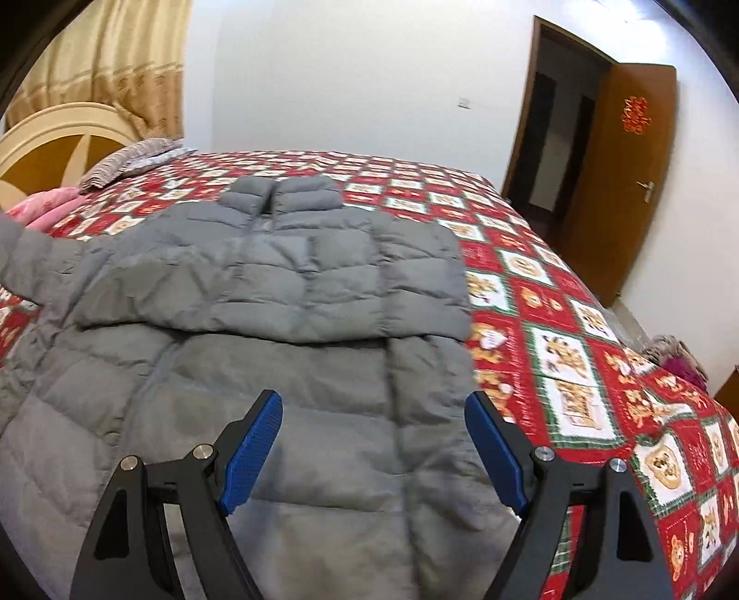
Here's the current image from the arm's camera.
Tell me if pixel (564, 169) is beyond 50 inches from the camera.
Yes.

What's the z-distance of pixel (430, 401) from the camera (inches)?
5.7

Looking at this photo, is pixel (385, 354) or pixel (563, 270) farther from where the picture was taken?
pixel (563, 270)

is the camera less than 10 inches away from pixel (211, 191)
No.

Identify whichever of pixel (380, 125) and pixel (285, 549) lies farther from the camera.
pixel (380, 125)

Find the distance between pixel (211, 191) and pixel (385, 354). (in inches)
23.7

